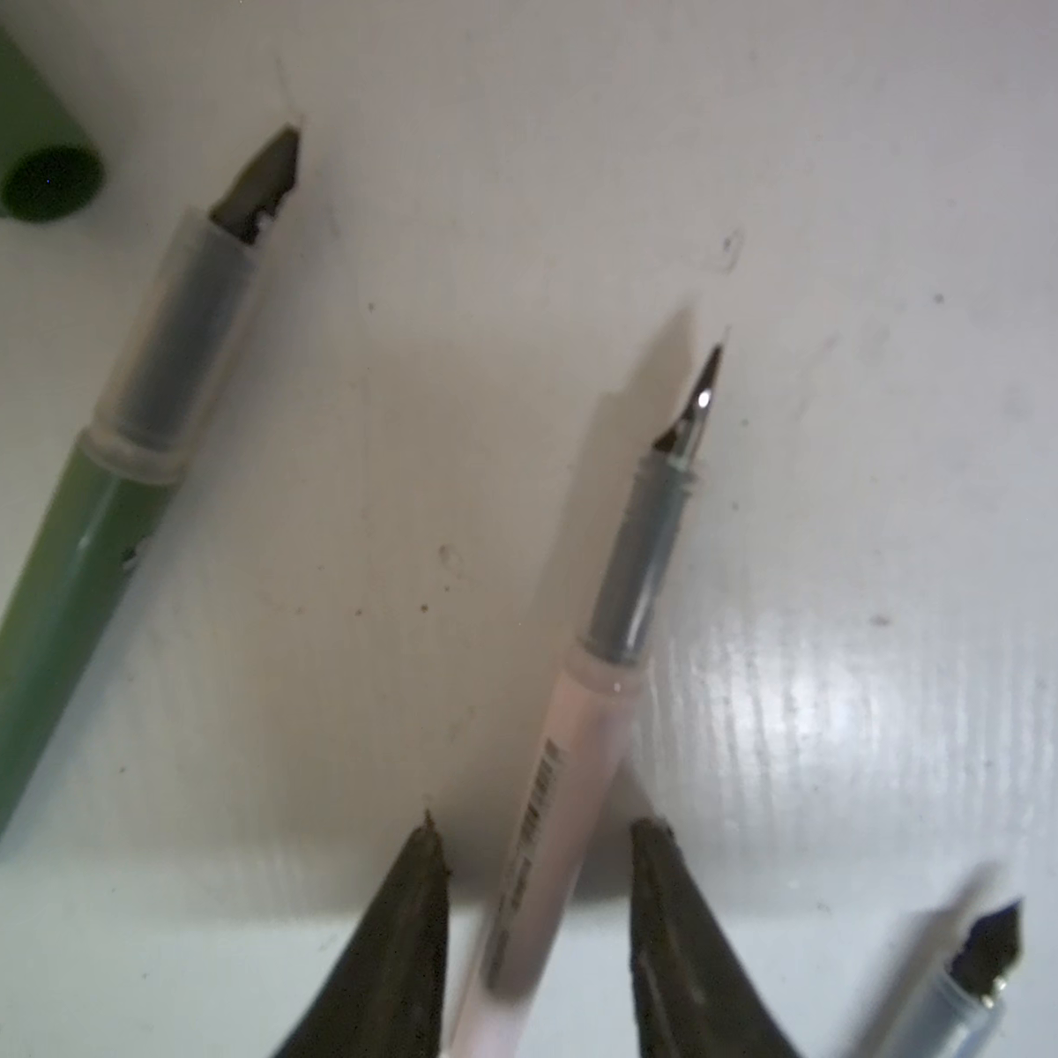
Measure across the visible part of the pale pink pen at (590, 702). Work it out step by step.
Actual size ≈ 1.2 cm
Endpoints: (552, 691), (633, 716)
Size in pixels = √((633 − 552)² + (716 − 691)²) = 85 px
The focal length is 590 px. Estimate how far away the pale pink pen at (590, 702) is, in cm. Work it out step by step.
Distance from the camera = focal length × actual size ÷ size in pixels = 590 × 1.2 ÷ 85 = 8.3 cm
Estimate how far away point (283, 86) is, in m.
0.072
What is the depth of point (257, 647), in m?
0.089
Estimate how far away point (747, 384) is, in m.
0.078
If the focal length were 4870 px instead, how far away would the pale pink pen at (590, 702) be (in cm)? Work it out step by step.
Distance from the camera = focal length × actual size ÷ size in pixels = 4870 × 1.2 ÷ 85 = 68.8 cm
